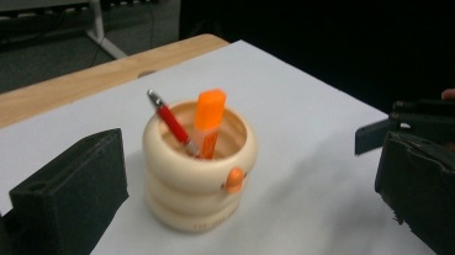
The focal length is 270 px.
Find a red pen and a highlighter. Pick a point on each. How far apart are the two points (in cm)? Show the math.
Red pen: at (164, 113), depth ~ 22.7 cm
Highlighter: at (211, 97), depth ~ 24.0 cm
Offset across the image ~ 4.2 cm
Depth offset = 24.0 - 22.7 = 1.3 cm
Distance = sqrt(offset across the image**2 + depth offset**2) = sqrt(4.2**2 + 1.3**2) = 4.4 cm
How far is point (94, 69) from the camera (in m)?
0.47
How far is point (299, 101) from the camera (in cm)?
48.1
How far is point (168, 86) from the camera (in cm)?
44.3
